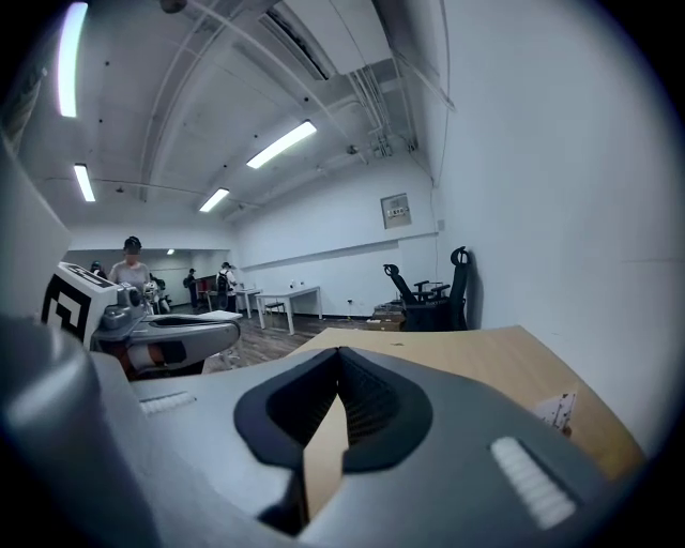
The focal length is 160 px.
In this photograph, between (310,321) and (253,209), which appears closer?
(310,321)

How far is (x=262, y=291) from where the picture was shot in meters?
4.286

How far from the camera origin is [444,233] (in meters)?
2.125

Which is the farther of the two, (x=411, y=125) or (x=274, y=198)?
(x=274, y=198)

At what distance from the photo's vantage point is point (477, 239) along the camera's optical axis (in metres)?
0.949

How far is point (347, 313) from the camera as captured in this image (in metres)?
3.202

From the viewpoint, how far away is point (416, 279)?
97.37 inches

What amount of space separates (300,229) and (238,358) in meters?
2.677

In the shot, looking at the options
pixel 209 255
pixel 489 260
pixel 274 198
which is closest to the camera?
pixel 489 260

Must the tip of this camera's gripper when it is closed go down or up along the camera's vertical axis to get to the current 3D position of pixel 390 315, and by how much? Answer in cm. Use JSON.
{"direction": "down", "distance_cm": 71.0}

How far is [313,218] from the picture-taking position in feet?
10.707

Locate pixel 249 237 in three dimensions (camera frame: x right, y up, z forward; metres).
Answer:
(-2.606, 0.897, 4.285)

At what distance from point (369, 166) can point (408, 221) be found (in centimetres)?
123.7

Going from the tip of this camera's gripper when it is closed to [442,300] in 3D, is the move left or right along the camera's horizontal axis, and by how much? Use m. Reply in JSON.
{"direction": "right", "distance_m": 0.891}

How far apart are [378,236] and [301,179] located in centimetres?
199.6

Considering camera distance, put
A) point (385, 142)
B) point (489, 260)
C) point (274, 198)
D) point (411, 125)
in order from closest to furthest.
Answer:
point (489, 260), point (411, 125), point (385, 142), point (274, 198)

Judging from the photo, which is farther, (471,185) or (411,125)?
(411,125)

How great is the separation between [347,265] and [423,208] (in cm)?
169.2

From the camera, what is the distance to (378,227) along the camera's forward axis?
2697 millimetres

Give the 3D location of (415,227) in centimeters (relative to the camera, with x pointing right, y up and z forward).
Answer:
(121.3, 65.1, 240.9)

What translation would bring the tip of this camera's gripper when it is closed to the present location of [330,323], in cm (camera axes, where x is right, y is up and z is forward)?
(-18.4, -102.8, 292.3)

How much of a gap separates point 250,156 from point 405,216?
2917mm

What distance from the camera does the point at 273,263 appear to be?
4.044 metres

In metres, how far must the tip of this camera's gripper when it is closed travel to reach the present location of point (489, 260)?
1.180

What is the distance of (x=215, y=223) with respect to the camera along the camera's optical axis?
405.6 centimetres

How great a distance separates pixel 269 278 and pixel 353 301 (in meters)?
2.465

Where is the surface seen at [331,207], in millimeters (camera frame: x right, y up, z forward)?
(-172, 1197, 3055)
